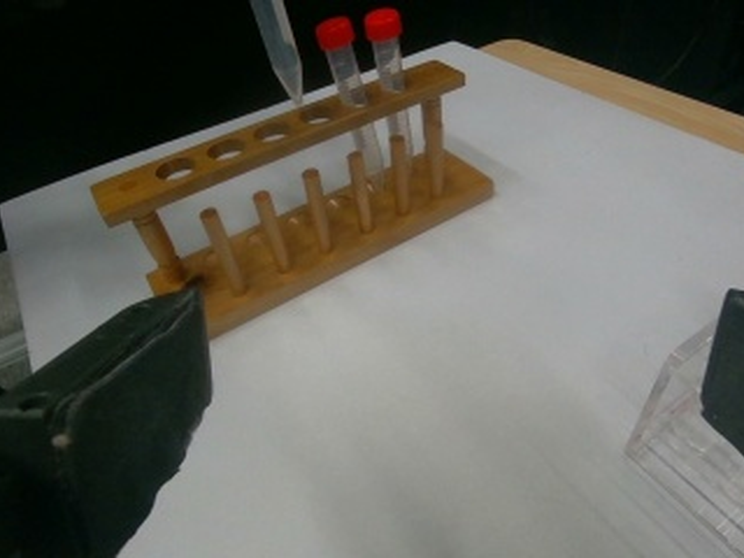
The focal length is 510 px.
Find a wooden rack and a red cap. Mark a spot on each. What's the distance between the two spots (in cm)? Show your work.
Wooden rack: pixel (261, 263), depth: about 32.5 cm
Red cap: pixel (375, 24), depth: about 29.6 cm
Offset in the image plane: about 15.9 cm
Depth offset = 32.5 - 29.6 = 2.9 cm
Total distance = sqrt(offset in the image plane^2 + depth offset^2) = sqrt(15.9^2 + 2.9^2) = 16.2 cm
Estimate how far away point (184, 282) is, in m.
0.32
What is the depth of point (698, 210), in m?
0.35
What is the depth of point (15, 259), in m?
0.37
